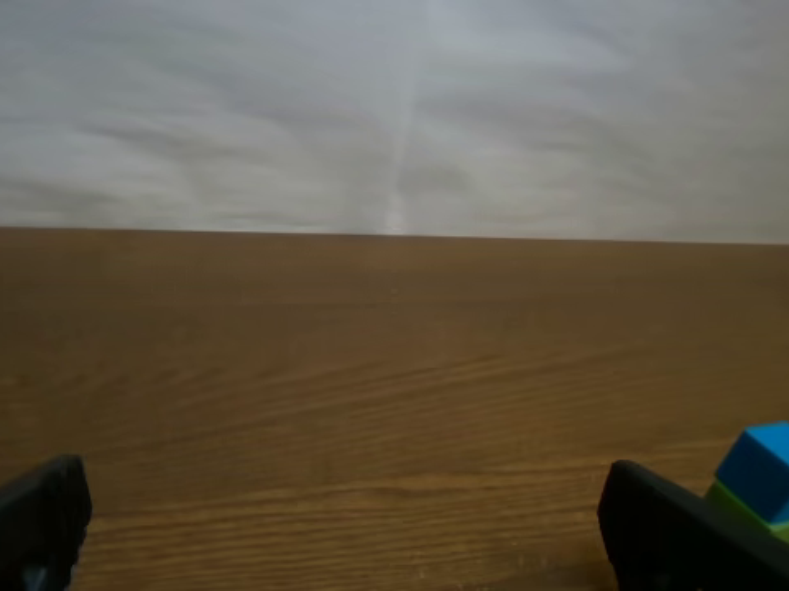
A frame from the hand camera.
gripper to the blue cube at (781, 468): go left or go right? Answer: right
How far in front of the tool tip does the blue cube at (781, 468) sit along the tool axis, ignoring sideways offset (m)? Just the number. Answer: 0.138
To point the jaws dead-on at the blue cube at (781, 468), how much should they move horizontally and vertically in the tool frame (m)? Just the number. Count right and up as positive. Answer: (0.210, -0.118)
